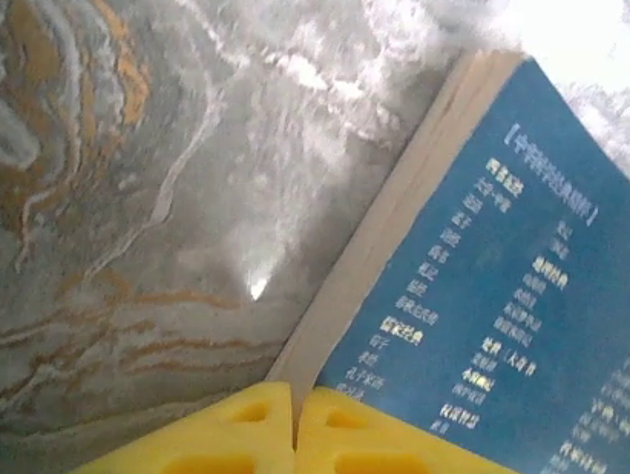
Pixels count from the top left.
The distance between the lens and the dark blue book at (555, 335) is 115 mm.
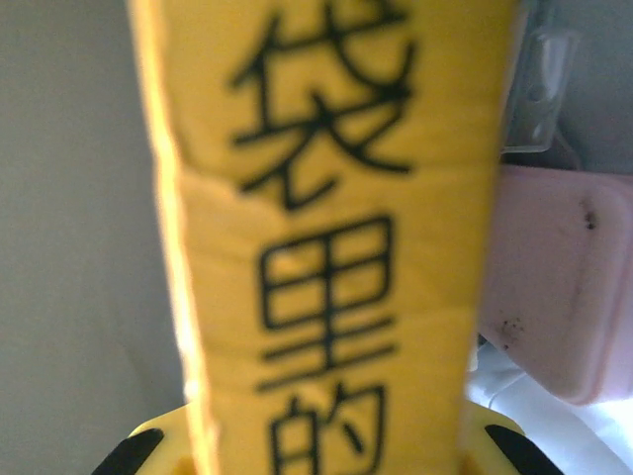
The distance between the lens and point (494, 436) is 59 mm.
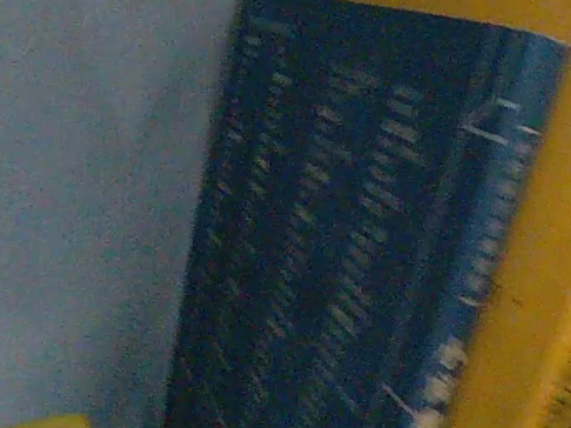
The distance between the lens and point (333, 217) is 142 mm.
